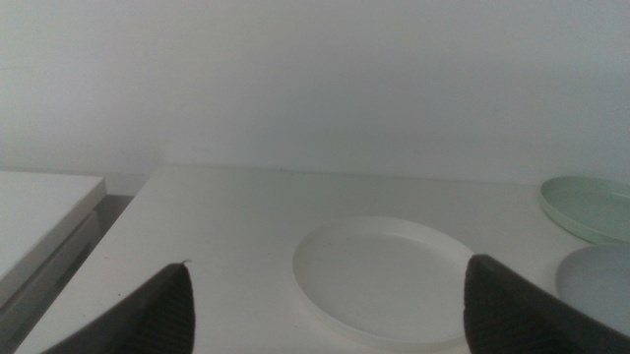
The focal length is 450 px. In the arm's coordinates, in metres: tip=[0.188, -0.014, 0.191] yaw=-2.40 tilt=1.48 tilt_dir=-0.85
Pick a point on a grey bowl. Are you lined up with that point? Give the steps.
Grey bowl: pixel (600, 280)
Where the gripper would land, going straight down: below the picture
Error right in the picture ≈ 0.309 m
Error up in the picture ≈ 0.265 m
Picture right, in the arm's axes = (cos(yaw), sin(yaw)) = (cos(-2.40), sin(-2.40)) = (-0.737, -0.675)
Picture up, in the arm's axes = (-sin(yaw), cos(yaw)) = (0.675, -0.737)
Move = error right × picture right + error up × picture up = 0.309 × (-0.737, -0.675) + 0.265 × (0.675, -0.737) = (-0.049, -0.404) m
Target = tip + move = (0.188, -0.014) + (-0.049, -0.404) = (0.139, -0.418) m
Distance to move = √((-0.049)² + (-0.404)²) = 0.407 m
Lined up (within 0.02 m)? 0.407 ≥ 0.02, so no
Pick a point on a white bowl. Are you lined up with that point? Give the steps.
White bowl: pixel (383, 275)
Where the gripper would land, going straight down: below the picture
Error right in the picture ≈ 0.086 m
Error up in the picture ≈ 0.257 m
Picture right, in the arm's axes = (cos(yaw), sin(yaw)) = (cos(-2.40), sin(-2.40)) = (-0.737, -0.675)
Picture up, in the arm's axes = (-sin(yaw), cos(yaw)) = (0.675, -0.737)
Move = error right × picture right + error up × picture up = 0.086 × (-0.737, -0.675) + 0.257 × (0.675, -0.737) = (0.110, -0.247) m
Target = tip + move = (0.188, -0.014) + (0.110, -0.247) = (0.298, -0.261) m
Distance to move = √(0.110² + (-0.247)²) = 0.270 m
Lined up (within 0.02 m)? 0.270 ≥ 0.02, so no
